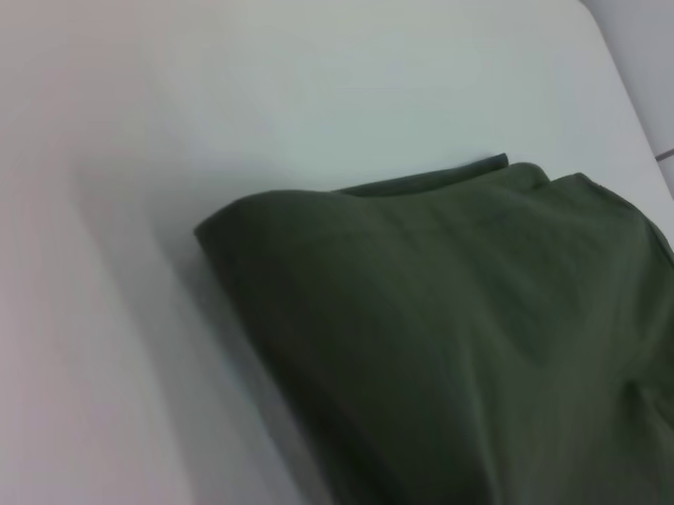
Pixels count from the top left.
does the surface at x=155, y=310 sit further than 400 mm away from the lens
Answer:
no
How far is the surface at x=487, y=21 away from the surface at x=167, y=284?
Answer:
359 mm
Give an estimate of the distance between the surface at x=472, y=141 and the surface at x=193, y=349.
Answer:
240 mm
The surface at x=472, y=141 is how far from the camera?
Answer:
370 mm
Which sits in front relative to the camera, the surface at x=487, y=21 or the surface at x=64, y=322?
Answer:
the surface at x=64, y=322
